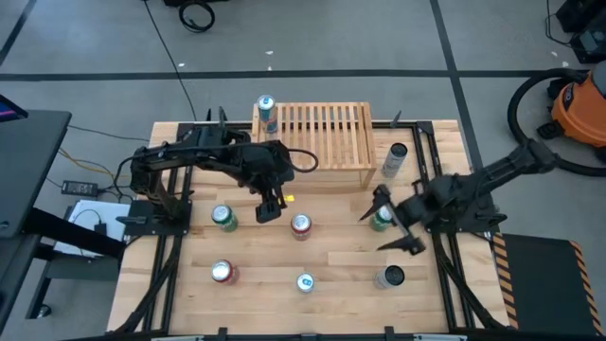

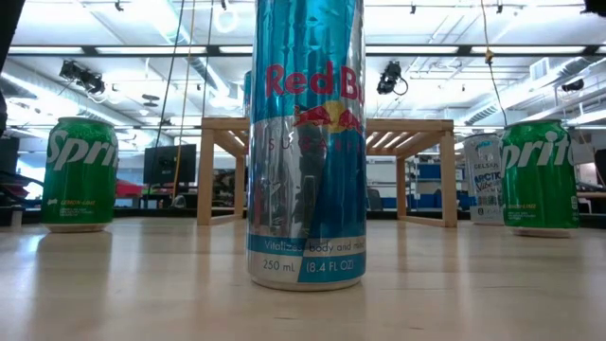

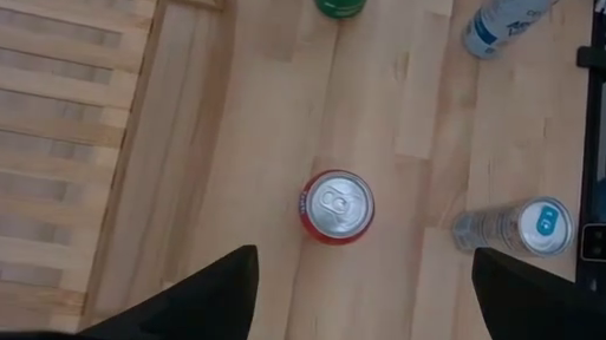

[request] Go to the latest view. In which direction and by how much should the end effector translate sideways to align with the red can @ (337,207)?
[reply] Should be 1.4 centimetres to the left.
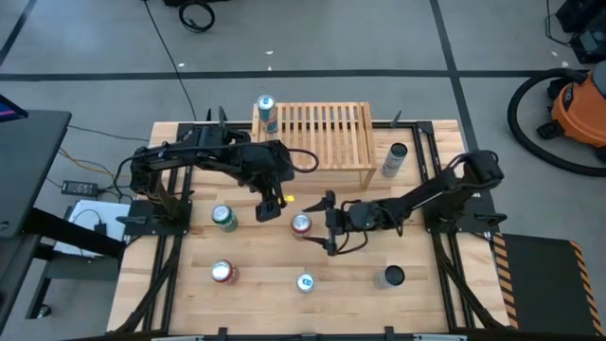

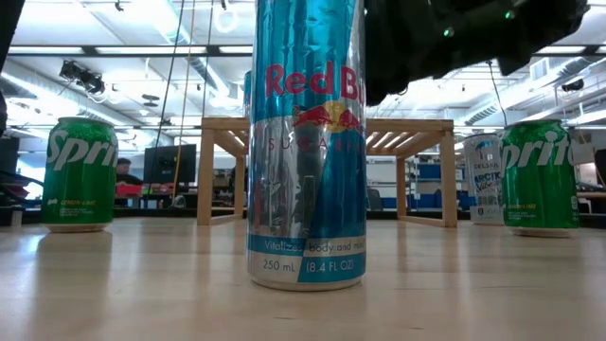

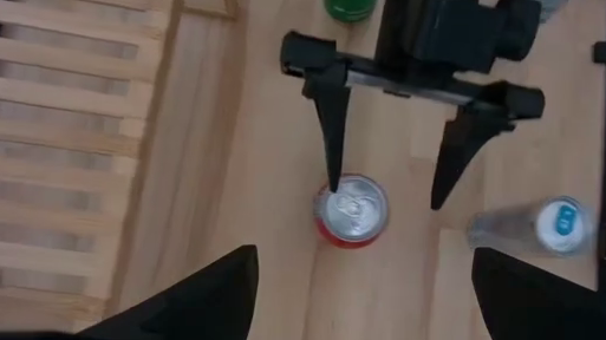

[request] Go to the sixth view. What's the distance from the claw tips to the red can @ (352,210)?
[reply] 20.0 centimetres, roughly.
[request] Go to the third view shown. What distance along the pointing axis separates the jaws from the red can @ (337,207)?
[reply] It's 19.3 centimetres.
